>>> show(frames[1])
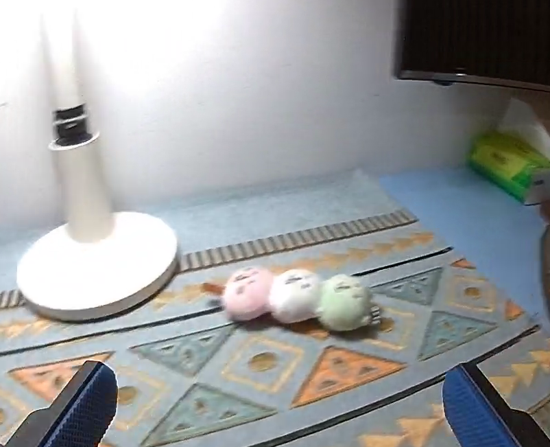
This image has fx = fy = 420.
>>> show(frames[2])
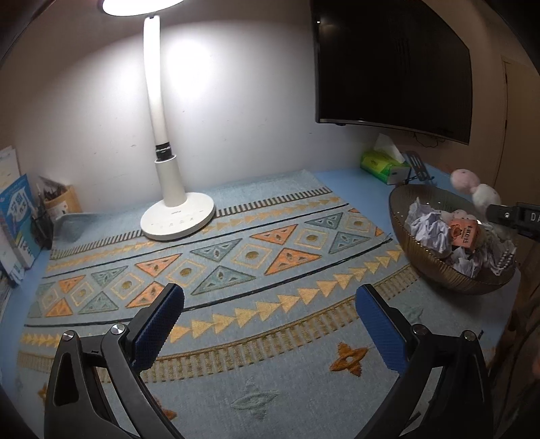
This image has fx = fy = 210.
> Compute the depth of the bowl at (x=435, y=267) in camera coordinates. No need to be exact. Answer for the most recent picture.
Close to 0.18m.
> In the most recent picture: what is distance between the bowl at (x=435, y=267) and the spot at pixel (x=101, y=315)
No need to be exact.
Best guess: 0.44m.
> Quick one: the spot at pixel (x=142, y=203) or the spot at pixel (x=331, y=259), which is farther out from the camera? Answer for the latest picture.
The spot at pixel (x=142, y=203) is more distant.
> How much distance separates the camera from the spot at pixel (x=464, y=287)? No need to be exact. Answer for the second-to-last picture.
Looks like 0.36m.
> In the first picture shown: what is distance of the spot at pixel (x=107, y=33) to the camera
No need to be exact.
Depth: 0.37m.
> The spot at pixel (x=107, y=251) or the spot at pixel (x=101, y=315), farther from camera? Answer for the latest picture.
It would be the spot at pixel (x=107, y=251).
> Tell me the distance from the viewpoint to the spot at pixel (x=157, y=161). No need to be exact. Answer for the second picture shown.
The spot at pixel (x=157, y=161) sits about 0.36m away.
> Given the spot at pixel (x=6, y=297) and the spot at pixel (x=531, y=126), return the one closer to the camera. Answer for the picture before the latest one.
the spot at pixel (x=6, y=297)
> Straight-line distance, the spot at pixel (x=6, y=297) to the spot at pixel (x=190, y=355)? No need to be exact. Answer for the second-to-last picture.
Estimated: 0.20m.
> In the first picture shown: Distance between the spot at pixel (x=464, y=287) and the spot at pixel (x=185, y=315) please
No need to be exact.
Somewhere around 0.25m.
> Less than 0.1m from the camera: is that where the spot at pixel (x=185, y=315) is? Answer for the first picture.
No.
